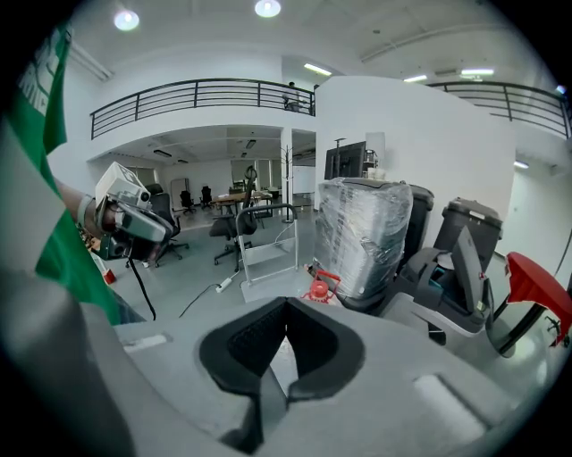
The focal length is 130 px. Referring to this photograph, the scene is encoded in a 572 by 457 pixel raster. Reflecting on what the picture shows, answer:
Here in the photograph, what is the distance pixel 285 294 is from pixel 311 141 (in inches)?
235.19

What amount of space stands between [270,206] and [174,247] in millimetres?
2142

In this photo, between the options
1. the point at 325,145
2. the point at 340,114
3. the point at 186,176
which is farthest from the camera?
the point at 186,176

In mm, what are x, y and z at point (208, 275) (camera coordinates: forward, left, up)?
(1521, 959, -551)

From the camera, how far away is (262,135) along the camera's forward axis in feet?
13.228

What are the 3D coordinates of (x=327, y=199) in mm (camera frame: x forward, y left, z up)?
(1029, -335, 254)

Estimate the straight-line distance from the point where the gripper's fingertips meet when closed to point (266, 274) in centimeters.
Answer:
154.6

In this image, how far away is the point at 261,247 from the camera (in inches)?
42.05

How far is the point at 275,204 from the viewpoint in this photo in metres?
1.082

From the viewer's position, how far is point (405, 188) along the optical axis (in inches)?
26.06

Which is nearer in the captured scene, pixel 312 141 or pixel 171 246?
pixel 171 246

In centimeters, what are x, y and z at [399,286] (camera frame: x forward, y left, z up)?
(59.0, -63.1, -30.4)

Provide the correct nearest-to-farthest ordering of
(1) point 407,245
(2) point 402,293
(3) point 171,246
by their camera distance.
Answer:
(2) point 402,293 < (1) point 407,245 < (3) point 171,246

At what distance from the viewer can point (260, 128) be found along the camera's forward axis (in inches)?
137.84

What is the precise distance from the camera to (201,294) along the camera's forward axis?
4.024ft

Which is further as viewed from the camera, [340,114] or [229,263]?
[340,114]

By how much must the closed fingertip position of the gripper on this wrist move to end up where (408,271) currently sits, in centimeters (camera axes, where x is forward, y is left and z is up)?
(44.3, -65.7, -16.0)

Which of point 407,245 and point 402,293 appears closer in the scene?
point 402,293

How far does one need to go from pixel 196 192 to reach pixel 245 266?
5883 millimetres

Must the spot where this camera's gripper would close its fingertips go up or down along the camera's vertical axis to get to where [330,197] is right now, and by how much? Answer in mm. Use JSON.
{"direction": "up", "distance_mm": 315}

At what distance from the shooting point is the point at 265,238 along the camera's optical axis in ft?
8.148

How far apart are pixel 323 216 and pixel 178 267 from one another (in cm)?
205.4

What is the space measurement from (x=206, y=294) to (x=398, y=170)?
3.071 metres

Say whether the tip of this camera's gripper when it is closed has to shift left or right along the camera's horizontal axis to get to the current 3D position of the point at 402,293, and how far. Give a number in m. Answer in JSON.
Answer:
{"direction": "right", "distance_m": 0.627}

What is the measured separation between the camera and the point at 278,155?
5340 millimetres

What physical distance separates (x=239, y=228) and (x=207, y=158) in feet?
18.832

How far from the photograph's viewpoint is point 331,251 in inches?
41.79
